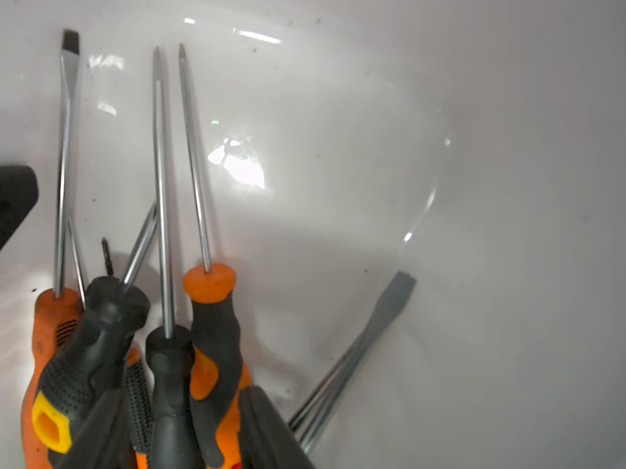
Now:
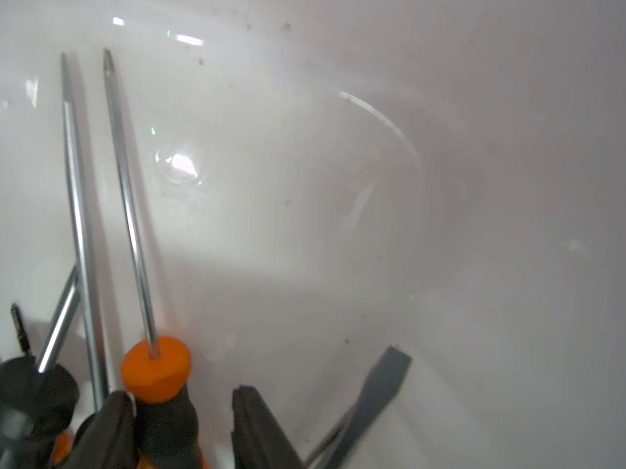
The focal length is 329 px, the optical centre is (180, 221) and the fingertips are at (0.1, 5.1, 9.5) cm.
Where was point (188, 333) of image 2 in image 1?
[235, 262]
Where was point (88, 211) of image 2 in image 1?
[166, 162]
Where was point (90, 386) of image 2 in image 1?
[159, 303]
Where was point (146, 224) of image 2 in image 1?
[204, 175]
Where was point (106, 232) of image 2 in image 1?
[176, 182]
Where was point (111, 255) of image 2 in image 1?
[178, 200]
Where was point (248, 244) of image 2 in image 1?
[286, 191]
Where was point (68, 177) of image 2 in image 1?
[155, 135]
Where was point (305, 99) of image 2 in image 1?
[333, 75]
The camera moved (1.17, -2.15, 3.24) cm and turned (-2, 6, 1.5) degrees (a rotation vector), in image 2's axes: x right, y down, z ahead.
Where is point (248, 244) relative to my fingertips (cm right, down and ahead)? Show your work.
Match in image 1: (286, 191)
Lens distortion: small
With the camera's turn undone = (286, 191) rotated by (2, -6, -1.5) degrees = (248, 178)
Parallax in y = 178 − 244 = -66 px
Pixels from centre = 178 − 221 = -43 px
Depth = (focal length × move down − pixels from centre × move ahead) ÷ parallax = (329 × (-2.15) − (-43) × 3.24) ÷ (-66) = (-707.35 − (-139.32)) ÷ (-66) = -568.03 ÷ (-66) = 8.6 cm
Right of the camera = (x − centre x) × depth ÷ focal length = (248 − 180) × 8.6 ÷ 329 = 1.8 cm
Down from the camera = (y − centre y) × depth ÷ focal length = (244 − 221) × 8.6 ÷ 329 = 0.6 cm
Offset = (right, down, depth) − fingertips = (1.8, 0.6, 8.6) − (0.1, 5.1, 9.5) = (1.7, -4.5, -0.9) cm
Between the fingers? no
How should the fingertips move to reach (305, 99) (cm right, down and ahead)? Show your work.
Match in image 1: (333, 75)
Lens distortion: small, but non-square pixels can throw off triangulation
Depth ≈ 8.0 cm
Right of the camera ≈ 3.0 cm
Down from the camera ≈ -2.8 cm
Offset = (right, down, depth) − fingertips = (3.0, -2.8, 8.0) − (0.1, 5.1, 9.5) = (2.9, -7.9, -1.5) cm
Between the fingers? no
